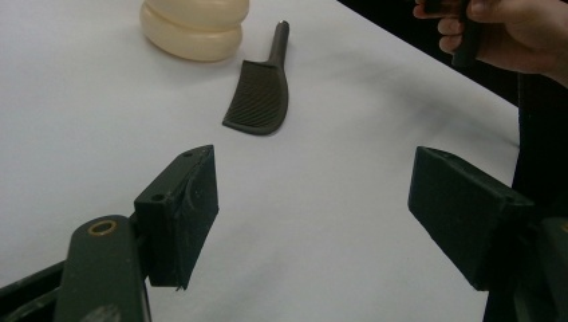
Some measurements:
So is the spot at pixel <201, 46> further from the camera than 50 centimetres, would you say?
No.

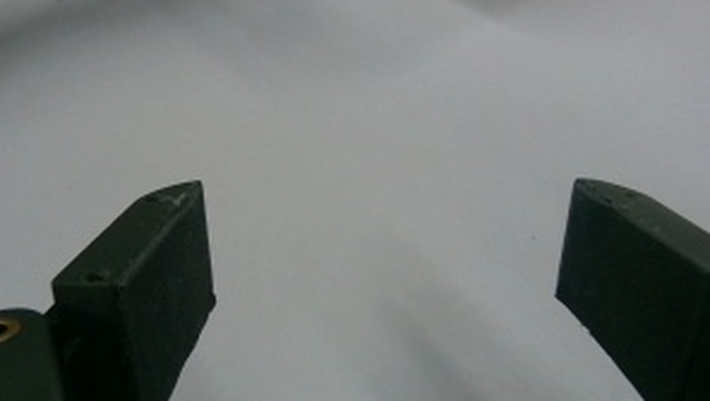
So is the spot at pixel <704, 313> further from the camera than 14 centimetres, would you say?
No.

